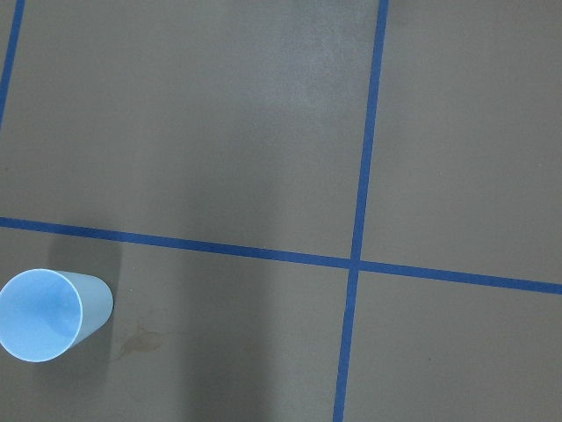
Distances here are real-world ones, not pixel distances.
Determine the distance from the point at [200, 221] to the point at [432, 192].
The distance is about 0.242 meters.
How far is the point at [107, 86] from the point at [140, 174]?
Roughly 0.104 meters.
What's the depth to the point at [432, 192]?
Estimated at 0.418 meters.
